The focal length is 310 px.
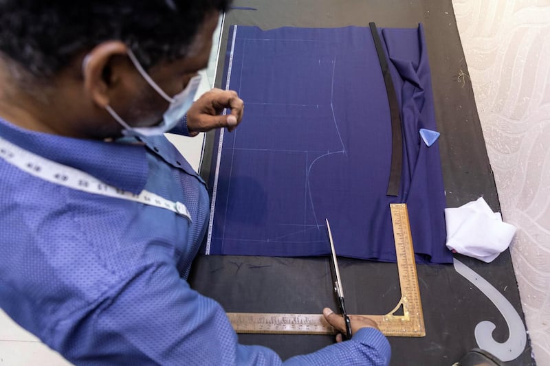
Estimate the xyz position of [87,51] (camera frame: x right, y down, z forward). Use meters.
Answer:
(-0.22, -0.15, 0.37)

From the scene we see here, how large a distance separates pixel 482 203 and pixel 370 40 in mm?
862

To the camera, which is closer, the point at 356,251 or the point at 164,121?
the point at 164,121

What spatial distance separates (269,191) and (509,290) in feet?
2.63

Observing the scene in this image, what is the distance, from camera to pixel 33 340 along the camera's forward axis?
112 centimetres

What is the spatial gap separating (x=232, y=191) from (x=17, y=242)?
70 centimetres

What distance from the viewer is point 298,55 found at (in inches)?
55.7

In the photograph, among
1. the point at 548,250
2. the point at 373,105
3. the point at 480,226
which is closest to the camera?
the point at 548,250

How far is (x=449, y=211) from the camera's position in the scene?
1.04m

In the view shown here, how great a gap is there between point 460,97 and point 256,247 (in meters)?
1.04

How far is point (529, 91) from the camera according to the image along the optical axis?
1.00m

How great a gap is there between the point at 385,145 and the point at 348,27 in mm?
671

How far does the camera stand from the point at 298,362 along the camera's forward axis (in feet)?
2.15

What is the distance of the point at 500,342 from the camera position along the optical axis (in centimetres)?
88

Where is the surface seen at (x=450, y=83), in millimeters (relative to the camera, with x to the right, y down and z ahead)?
(751, -426, 1344)

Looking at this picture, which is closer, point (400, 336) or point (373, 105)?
point (400, 336)

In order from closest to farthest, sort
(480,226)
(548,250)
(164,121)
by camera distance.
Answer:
(164,121)
(548,250)
(480,226)

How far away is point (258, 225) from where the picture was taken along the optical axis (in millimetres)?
1051

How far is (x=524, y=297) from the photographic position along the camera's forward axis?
92cm

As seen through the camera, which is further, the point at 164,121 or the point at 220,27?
the point at 220,27

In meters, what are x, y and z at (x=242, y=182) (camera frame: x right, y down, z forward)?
(-0.12, 0.00, 1.13)

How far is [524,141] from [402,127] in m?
0.38

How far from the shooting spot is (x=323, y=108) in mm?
1272
